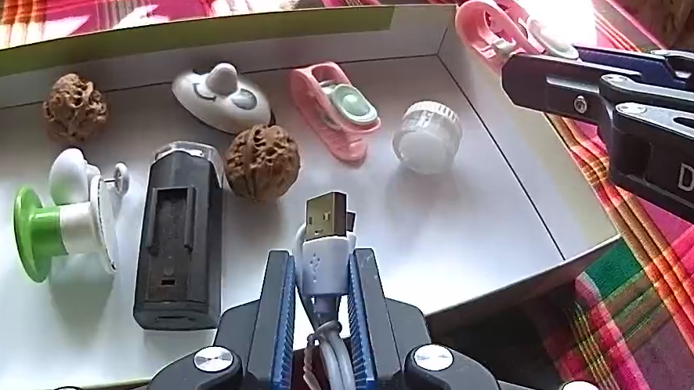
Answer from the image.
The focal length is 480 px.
Query: Across, is the walnut near (263, 158) bigger than 1.7 cm? (Y/N)
Result: Y
Query: In this picture, how far from the camera is the walnut near (263, 158)? Give it in centimetres. No need to be exact.
Result: 17 cm
Query: What's the range from the camera to the shallow green-rimmed box near (503, 229)? Give it in centimetres. No need to be exact.
Result: 19 cm
